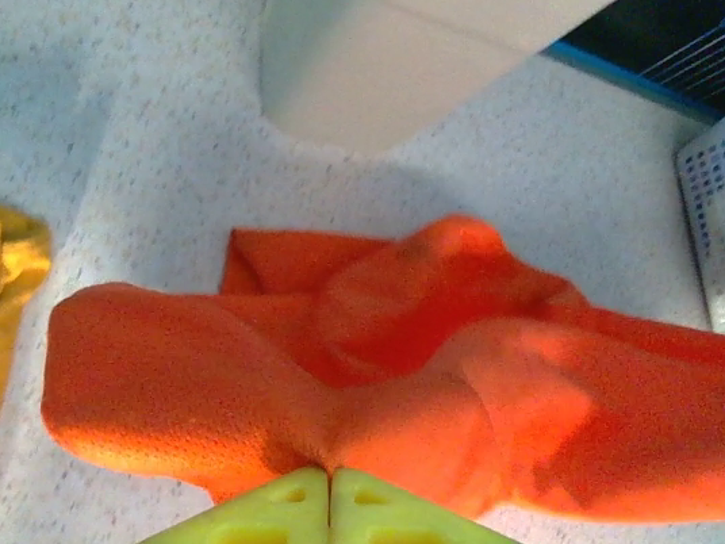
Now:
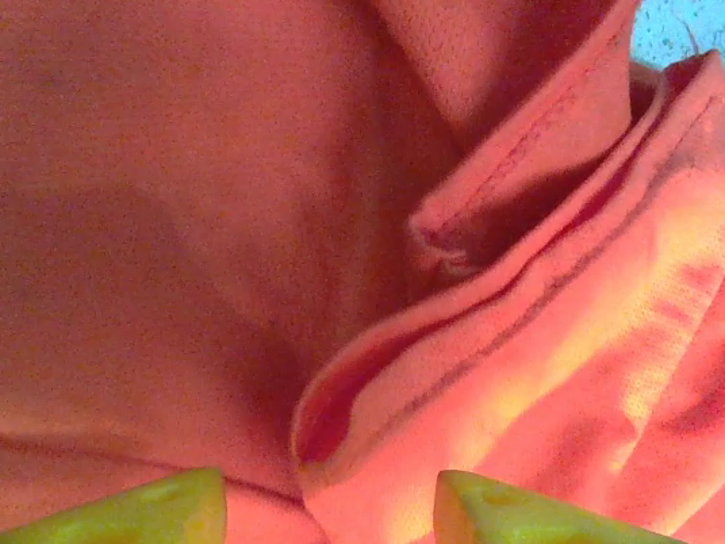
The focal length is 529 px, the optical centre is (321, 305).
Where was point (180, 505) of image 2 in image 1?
on the gripper
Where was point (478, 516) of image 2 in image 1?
on the gripper
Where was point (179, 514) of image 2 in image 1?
on the gripper
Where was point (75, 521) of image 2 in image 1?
on the gripper
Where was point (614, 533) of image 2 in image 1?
on the gripper
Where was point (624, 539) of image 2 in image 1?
on the gripper
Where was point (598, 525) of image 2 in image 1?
on the gripper
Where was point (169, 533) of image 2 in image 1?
on the gripper
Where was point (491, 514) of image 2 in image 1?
on the gripper
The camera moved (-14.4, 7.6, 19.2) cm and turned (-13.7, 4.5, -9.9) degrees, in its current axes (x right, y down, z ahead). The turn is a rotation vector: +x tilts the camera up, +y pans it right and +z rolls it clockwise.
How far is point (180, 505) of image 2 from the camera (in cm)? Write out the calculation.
Same point in image 1: it moves with the camera, so can't triangulate
Depth ≈ 7.6 cm
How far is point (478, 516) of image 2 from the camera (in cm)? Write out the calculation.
Same point in image 1: it moves with the camera, so can't triangulate
Depth ≈ 7.2 cm
